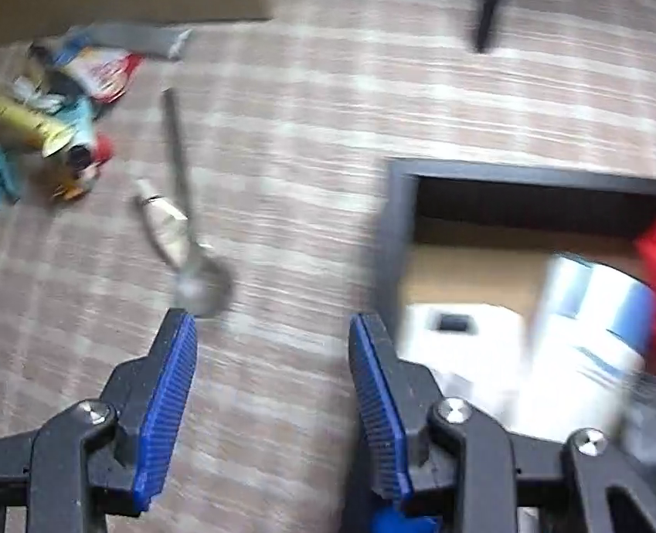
Distance of pixel (x=311, y=27) relative to the metal spoon @ (x=202, y=283)? Report lengths in cm. Format: JSON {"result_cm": 18.6}
Can you tell how far the metal spoon @ (x=202, y=283) is from the camera? Report lengths in cm. Format: JSON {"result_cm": 25.8}
Find the distance between pixel (x=7, y=157) and pixel (x=336, y=509). Report lengths in cm. Format: JSON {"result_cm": 33.1}
So how far is pixel (x=206, y=366) from pixel (x=576, y=229)? Report lengths in cm. Format: JSON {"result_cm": 21.1}
how far past pixel (x=635, y=238) is pixel (x=7, y=157), depth-wise
Report lengths in cm. Format: JSON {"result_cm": 6.9}
Could you tell me how far apart pixel (x=635, y=238) and pixel (x=101, y=338) really are? Report lengths in cm. Format: JSON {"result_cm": 31.1}
